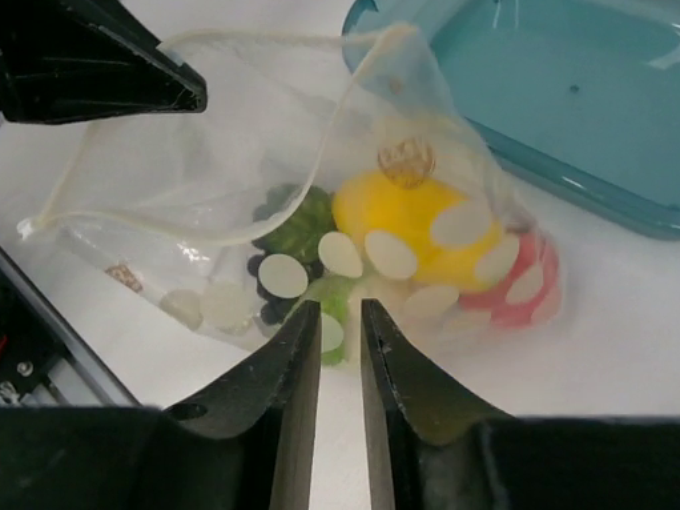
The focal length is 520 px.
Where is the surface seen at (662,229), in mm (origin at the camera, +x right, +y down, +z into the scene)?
(196, -15, 310)

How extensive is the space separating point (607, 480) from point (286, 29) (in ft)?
2.010

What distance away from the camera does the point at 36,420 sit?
0.034 m

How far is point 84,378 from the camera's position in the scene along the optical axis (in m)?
0.484

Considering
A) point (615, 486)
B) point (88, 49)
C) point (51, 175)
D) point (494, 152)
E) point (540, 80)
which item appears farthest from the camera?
point (51, 175)

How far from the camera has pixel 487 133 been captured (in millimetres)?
364

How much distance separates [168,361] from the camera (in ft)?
1.526

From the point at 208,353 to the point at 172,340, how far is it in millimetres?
40

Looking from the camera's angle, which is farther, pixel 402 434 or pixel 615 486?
pixel 402 434

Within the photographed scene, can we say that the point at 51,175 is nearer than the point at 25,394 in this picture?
No

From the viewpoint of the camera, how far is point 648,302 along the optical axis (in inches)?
14.47

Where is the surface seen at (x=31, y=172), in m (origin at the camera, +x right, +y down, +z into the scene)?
(-0.363, -0.097, 0.613)

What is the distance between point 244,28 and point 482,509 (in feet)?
2.080

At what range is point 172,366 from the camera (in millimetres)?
461

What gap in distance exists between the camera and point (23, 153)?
0.631 metres

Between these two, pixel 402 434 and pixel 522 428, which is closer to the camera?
pixel 522 428

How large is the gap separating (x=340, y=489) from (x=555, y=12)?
46.0 centimetres

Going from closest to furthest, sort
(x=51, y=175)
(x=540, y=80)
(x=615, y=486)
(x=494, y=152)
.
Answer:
1. (x=615, y=486)
2. (x=494, y=152)
3. (x=540, y=80)
4. (x=51, y=175)

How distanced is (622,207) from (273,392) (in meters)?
0.306

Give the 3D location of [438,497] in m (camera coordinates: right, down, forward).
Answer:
(0.009, 0.022, 0.047)

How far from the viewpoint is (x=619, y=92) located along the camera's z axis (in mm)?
433

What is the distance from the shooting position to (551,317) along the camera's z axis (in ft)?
1.240

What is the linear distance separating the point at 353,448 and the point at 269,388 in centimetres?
33.0
